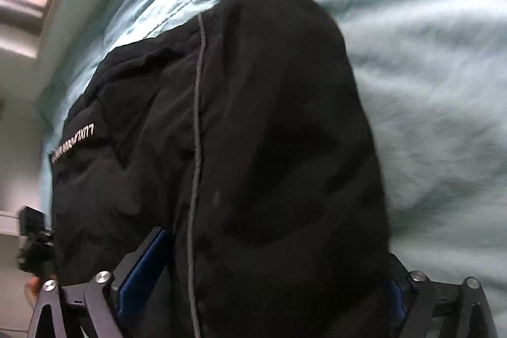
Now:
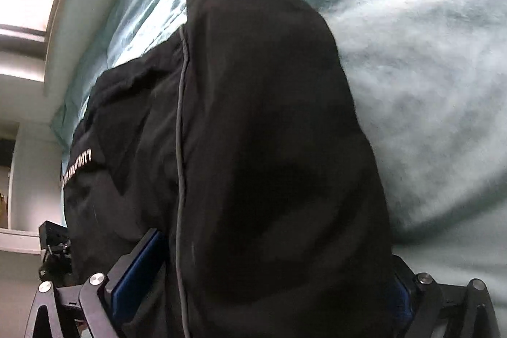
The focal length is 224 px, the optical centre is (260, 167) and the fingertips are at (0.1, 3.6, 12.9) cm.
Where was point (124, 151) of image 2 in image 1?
[131, 126]
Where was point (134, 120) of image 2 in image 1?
[141, 98]
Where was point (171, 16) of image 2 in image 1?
[179, 4]
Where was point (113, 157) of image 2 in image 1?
[118, 131]
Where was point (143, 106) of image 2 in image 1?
[153, 86]
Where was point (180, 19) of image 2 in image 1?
[189, 7]
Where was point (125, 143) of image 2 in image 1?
[133, 117]
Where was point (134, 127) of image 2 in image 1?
[141, 104]
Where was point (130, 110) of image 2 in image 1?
[139, 87]
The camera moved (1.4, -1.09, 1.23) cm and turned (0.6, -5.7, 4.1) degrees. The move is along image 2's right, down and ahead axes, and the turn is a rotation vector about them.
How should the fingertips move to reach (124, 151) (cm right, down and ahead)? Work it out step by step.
In image 1: (131, 126)
Lens distortion: significant, but it mostly cancels in the depth
Corrected for the turn = (131, 126) rotated by (-0.6, 5.7, -4.1) degrees = (157, 138)
Disparity in x = 157 - 124 = 33 px
Pixels from centre = 157 - 260 = -103 px
Depth = (focal length * move right - pixels from centre * move ahead) / disparity = (224 * 1.4 - (-103) * 1.23) / 33 = (313.6 - (-126.69)) / 33 = 440.29 / 33 = 13.3 cm
Right of the camera: about -9.3 cm
Down from the camera: about -1.1 cm
From the fingertips = (right, down, depth) - fingertips = (-9.3, -1.1, 13.3) - (0.1, 3.6, 12.9) = (-9.4, -4.7, 0.4) cm
Between the fingers? no
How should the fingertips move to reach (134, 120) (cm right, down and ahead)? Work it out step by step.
In image 1: (141, 98)
Lens distortion: significant, but it mostly cancels in the depth
Corrected for the turn = (141, 98) rotated by (-0.6, 5.7, -4.1) degrees = (164, 111)
Disparity in x = 164 - 134 = 30 px
Pixels from centre = 164 - 260 = -96 px
Depth = (focal length * move right - pixels from centre * move ahead) / disparity = (224 * 1.4 - (-96) * 1.23) / 30 = (313.6 - (-118.08)) / 30 = 431.68 / 30 = 14.4 cm
Right of the camera: about -9.4 cm
Down from the camera: about -3.5 cm
From the fingertips = (right, down, depth) - fingertips = (-9.4, -3.5, 14.4) - (0.1, 3.6, 12.9) = (-9.5, -7.1, 1.5) cm
Between the fingers? no
